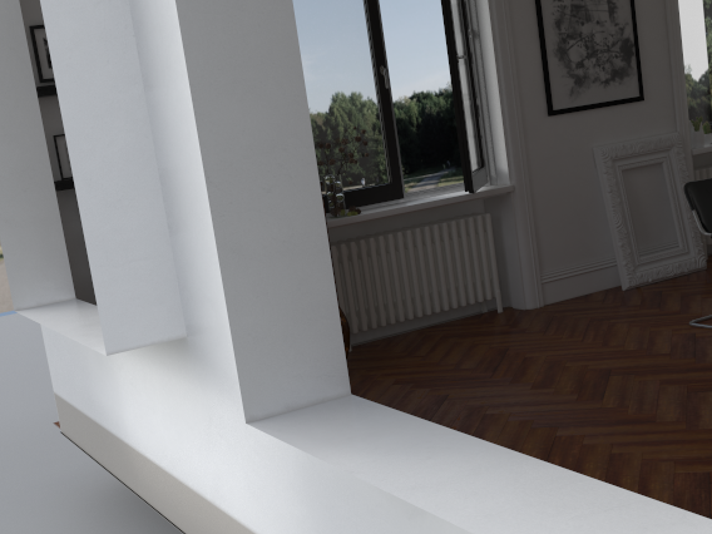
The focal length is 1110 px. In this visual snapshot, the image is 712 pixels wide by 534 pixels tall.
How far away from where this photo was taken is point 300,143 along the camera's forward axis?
276 centimetres

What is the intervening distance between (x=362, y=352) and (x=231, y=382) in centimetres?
371

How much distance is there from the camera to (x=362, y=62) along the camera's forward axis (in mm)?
7554

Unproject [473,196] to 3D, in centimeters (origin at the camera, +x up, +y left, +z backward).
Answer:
(49, -81, -766)

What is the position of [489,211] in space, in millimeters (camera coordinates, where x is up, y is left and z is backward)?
(408, -980, -8165)

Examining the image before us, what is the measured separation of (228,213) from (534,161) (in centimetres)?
551

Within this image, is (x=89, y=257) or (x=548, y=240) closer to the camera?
(x=89, y=257)

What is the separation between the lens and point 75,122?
3.77 m

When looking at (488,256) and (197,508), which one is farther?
(488,256)

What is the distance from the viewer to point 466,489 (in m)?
2.06

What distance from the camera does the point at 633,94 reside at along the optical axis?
27.2ft

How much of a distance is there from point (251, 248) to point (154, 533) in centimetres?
340

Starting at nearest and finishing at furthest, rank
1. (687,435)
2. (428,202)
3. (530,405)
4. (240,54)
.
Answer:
(240,54) → (687,435) → (530,405) → (428,202)

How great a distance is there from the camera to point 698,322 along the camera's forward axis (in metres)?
6.83

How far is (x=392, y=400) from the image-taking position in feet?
19.9

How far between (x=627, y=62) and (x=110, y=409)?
16.0 feet

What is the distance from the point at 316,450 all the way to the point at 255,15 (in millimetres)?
1049

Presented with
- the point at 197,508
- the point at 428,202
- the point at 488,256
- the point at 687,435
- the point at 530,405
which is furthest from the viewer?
the point at 488,256

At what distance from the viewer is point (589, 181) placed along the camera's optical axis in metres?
8.17

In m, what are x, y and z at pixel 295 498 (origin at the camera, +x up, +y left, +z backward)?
(-0.71, 0.19, -3.37)

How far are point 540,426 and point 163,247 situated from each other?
86.0 inches

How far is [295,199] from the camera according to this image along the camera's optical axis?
9.07ft

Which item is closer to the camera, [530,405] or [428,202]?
[530,405]
